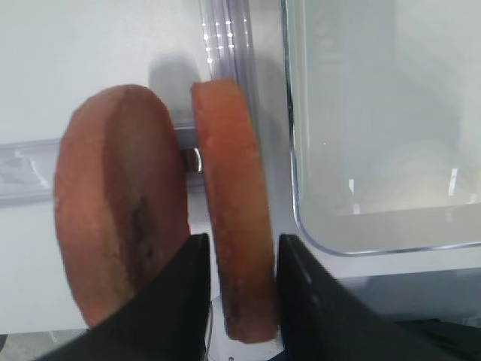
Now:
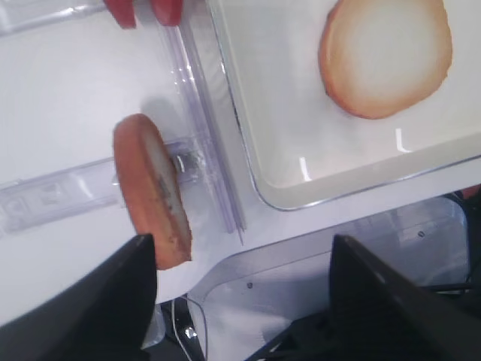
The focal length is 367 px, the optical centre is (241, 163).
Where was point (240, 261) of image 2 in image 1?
hidden
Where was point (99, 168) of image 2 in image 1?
hidden
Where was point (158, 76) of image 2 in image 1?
[181, 25]
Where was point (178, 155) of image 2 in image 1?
[196, 147]
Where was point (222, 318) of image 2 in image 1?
hidden
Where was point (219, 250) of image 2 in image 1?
hidden
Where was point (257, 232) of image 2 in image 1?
hidden
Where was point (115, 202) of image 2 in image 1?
hidden
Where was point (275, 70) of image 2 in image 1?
[364, 41]
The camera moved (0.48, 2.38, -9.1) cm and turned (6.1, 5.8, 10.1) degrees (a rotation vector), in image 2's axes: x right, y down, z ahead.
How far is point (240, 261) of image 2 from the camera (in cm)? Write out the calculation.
Match in image 1: hidden, so can't triangulate
Depth: about 54.9 cm
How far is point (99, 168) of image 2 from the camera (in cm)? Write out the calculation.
Match in image 1: hidden, so can't triangulate
Depth: about 27.2 cm
